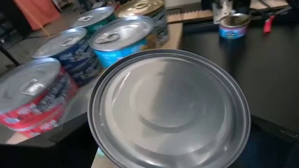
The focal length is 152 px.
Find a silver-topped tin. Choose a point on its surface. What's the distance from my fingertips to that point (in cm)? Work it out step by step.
Where the fingertips would meet: pixel (164, 111), depth ≈ 11.0 cm
Silver-topped tin: pixel (168, 107), depth ≈ 8.3 cm
Forward = object depth - fingertip depth = 8.3 - 11.0 = -2.7 cm
Right of the fingertips ≈ -0.1 cm
Down from the fingertips ≈ -0.7 cm
Distance = sqrt(forward^2 + right^2 + down^2) = sqrt((-2.7)^2 + (-0.1)^2 + (-0.7)^2) = 2.8 cm
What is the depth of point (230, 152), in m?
0.069
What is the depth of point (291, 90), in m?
0.298
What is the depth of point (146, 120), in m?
0.080
